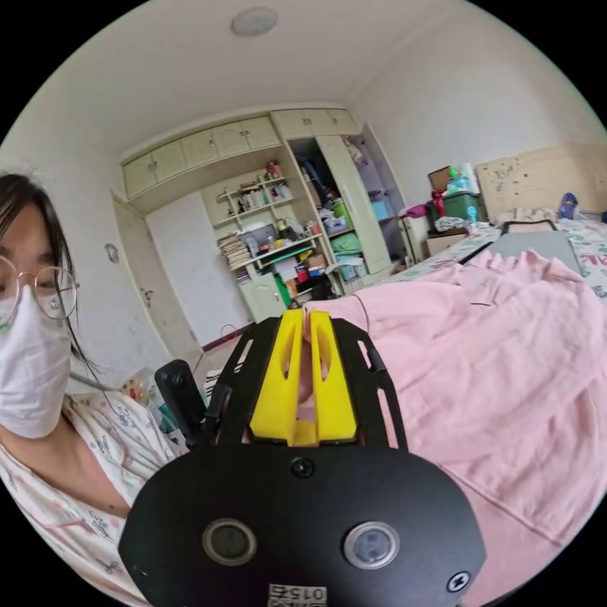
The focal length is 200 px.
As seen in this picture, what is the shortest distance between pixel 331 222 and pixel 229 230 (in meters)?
1.615

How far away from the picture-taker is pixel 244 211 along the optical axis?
2886 millimetres

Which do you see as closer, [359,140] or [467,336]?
[467,336]

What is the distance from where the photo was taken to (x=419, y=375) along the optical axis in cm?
27.7

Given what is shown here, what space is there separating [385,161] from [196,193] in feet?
10.256

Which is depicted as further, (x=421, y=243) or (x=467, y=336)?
(x=421, y=243)

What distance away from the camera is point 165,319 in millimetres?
2240

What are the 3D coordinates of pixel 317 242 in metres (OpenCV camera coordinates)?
(0.202, -0.914, 2.884)

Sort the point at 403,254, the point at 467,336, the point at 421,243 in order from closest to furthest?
the point at 467,336 → the point at 421,243 → the point at 403,254

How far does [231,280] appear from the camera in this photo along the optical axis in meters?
3.120

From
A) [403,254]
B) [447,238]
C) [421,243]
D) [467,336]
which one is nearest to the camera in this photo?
[467,336]

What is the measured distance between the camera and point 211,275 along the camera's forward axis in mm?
3023

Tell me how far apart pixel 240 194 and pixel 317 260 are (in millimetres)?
1712

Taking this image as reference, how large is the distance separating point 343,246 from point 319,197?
835 mm

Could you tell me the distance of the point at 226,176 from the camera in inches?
110.43

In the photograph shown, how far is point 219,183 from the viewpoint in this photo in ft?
9.380

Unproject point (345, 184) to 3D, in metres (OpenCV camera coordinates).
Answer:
(0.646, -1.846, 2.728)

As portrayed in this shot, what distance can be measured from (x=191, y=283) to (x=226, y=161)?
1.982 m

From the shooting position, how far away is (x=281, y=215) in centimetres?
314.1

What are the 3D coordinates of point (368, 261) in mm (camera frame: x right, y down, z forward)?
(1004, -655, 2961)

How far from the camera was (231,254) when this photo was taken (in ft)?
8.152

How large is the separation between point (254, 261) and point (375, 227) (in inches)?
77.59
